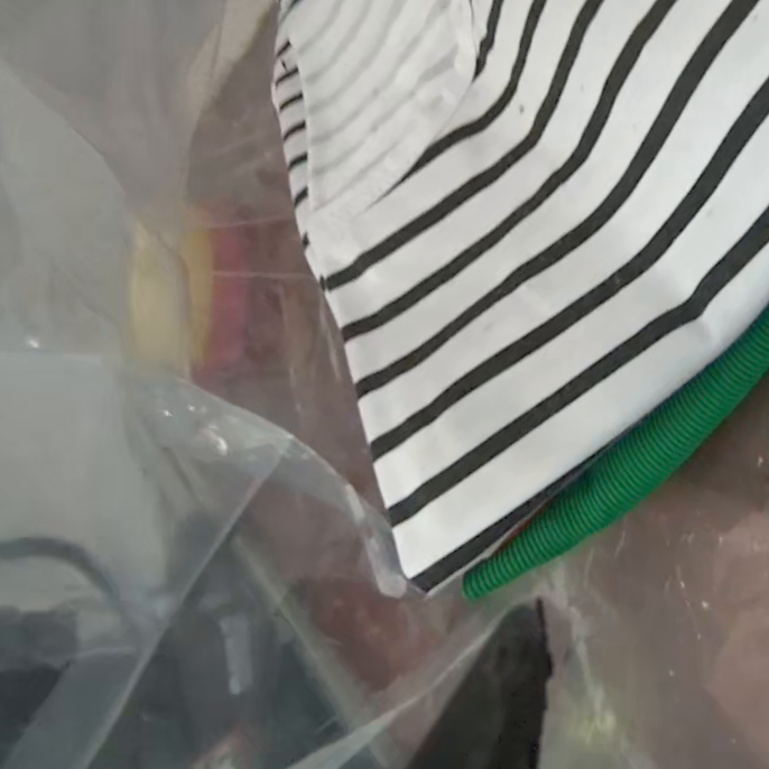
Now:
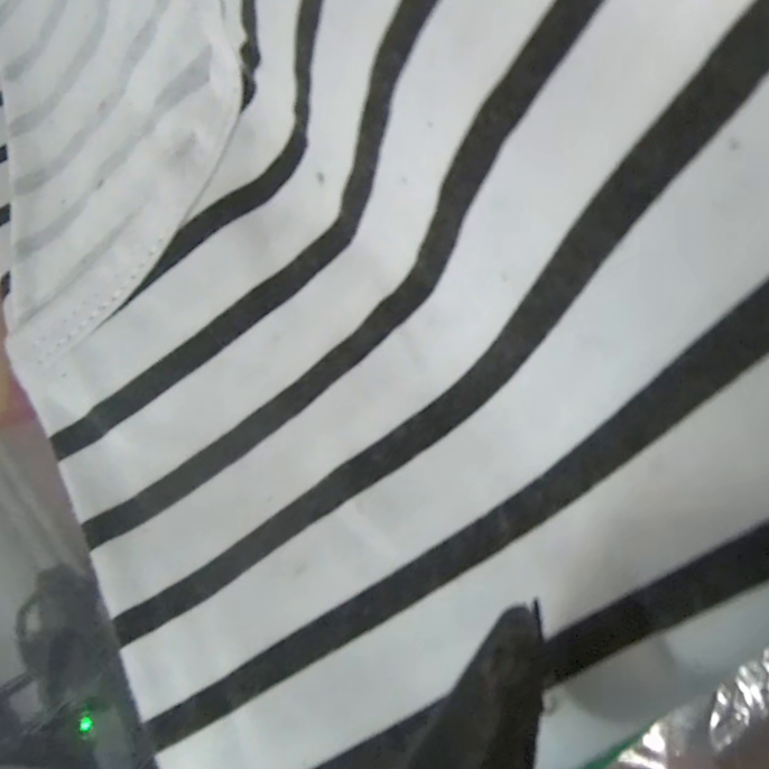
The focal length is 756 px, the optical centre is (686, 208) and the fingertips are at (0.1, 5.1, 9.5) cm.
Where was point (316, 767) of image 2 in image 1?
[489, 437]
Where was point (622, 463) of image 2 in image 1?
[686, 224]
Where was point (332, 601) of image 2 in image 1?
[505, 343]
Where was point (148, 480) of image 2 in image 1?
[388, 299]
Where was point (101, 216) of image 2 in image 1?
[374, 147]
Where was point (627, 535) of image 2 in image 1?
[684, 265]
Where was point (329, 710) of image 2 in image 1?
[498, 403]
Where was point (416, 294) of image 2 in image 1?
[576, 163]
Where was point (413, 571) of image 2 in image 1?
[558, 317]
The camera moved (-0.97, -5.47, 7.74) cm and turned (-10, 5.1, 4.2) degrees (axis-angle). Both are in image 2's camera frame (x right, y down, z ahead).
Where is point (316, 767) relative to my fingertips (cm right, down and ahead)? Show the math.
Same point in image 1: (489, 437)
Lens distortion: small
Without the rotation = (489, 437) rotated by (10, -5.1, -4.2) degrees = (437, 319)
Parallax in y = 319 - 767 = -448 px
Pixels from centre = 319 - 208 = 111 px
Depth = (focal length * move down - pixels from centre * move ahead) / parallax = (756 * (-5.47) - 111 * 7.74) / (-448) = (-4135.32 - 859.14) / (-448) = -4994.46 / (-448) = 11.1 cm
Right of the camera: about -5.5 cm
Down from the camera: about 7.6 cm
Offset = (right, down, depth) - fingertips = (-5.5, 7.6, 11.1) - (0.1, 5.1, 9.5) = (-5.6, 2.5, 1.6) cm
Between the fingers? no
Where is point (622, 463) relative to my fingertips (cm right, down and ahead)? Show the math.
Same point in image 1: (686, 224)
Lens distortion: small
Without the rotation = (686, 224) rotated by (10, -5.1, -4.2) degrees = (614, 93)
Parallax in y = 93 - 463 = -370 px
Pixels from centre = 93 - 208 = -115 px
Depth = (focal length * move down - pixels from centre * move ahead) / parallax = (756 * (-5.47) - (-115) * 7.74) / (-370) = (-4135.32 - (-890.1)) / (-370) = -3245.22 / (-370) = 8.8 cm
Right of the camera: about -0.7 cm
Down from the camera: about 2.8 cm
Offset = (right, down, depth) - fingertips = (-0.7, 2.8, 8.8) - (0.1, 5.1, 9.5) = (-0.8, -2.3, -0.7) cm
Between the fingers? no
